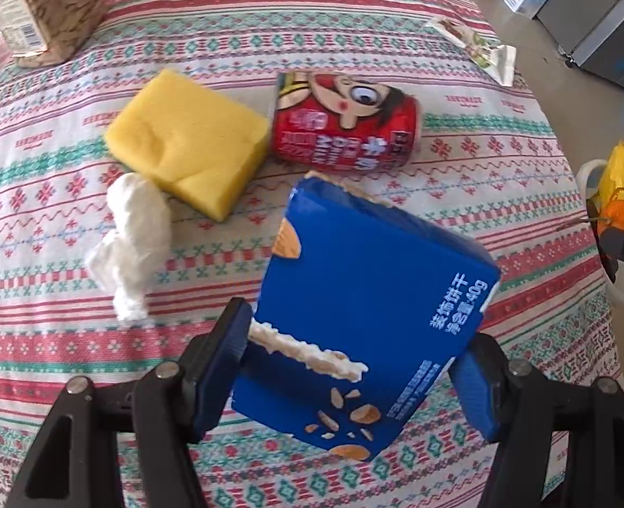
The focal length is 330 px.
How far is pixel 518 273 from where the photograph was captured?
7.84 inches

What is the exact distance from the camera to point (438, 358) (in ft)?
0.295

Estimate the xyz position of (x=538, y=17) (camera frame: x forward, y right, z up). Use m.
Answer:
(0.886, 0.968, 1.004)

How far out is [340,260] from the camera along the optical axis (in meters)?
0.087

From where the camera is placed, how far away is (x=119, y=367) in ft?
0.481

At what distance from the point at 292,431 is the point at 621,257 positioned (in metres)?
0.211

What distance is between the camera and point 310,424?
0.110 metres

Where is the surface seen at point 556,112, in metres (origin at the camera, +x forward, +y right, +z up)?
(0.737, 0.753, 0.422)

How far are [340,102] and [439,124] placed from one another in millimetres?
106

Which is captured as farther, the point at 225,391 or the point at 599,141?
the point at 599,141

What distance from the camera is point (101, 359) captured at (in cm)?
14.5

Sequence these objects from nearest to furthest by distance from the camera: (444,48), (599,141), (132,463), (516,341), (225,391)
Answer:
(225,391), (132,463), (516,341), (444,48), (599,141)

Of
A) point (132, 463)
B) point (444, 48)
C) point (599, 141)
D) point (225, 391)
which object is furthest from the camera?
point (599, 141)

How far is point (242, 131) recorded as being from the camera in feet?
0.540

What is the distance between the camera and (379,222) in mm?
82

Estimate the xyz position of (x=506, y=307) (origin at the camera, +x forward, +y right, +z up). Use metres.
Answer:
(0.191, 0.128, -0.039)

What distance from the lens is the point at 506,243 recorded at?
0.204m

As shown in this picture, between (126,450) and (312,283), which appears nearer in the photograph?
(312,283)

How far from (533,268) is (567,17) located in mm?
1370

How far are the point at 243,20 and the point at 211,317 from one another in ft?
0.772

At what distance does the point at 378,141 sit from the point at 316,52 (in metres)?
0.117

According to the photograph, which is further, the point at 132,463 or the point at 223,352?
the point at 132,463

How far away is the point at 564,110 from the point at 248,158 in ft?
3.609
